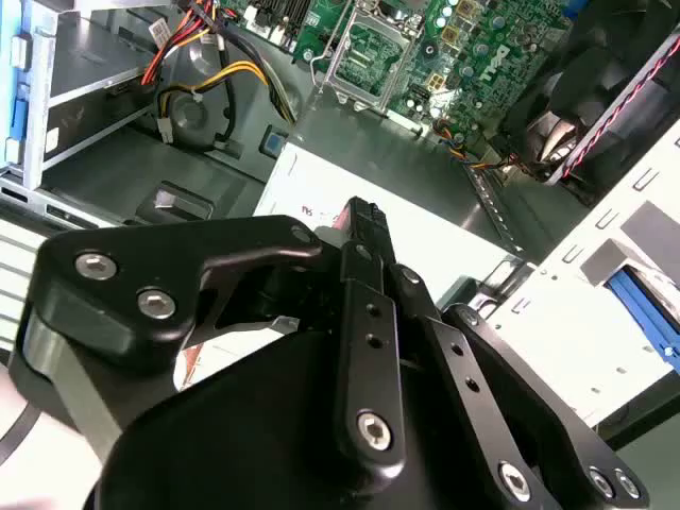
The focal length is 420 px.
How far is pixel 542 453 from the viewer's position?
8.9 cm

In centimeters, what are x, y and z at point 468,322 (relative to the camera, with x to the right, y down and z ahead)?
(3.6, 2.0, 11.8)

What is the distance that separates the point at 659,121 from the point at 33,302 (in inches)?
8.85

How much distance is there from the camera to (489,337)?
114mm

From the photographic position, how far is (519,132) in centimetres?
25.5

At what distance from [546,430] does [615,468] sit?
0.01m

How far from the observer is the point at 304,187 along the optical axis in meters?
0.21

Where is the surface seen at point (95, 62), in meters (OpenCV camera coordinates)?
(-0.150, -0.117, 0.255)

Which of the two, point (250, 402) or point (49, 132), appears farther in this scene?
point (49, 132)

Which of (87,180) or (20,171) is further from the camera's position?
(87,180)

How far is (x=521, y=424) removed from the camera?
0.313ft

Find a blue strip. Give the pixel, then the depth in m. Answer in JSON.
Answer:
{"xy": [647, 307], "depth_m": 0.324}

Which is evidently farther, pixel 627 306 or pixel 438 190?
pixel 627 306

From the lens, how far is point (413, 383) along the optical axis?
0.09 m

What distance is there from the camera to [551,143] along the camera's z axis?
0.743 ft

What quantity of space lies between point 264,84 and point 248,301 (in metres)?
0.26

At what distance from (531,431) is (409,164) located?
0.19 metres

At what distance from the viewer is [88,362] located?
0.07 meters
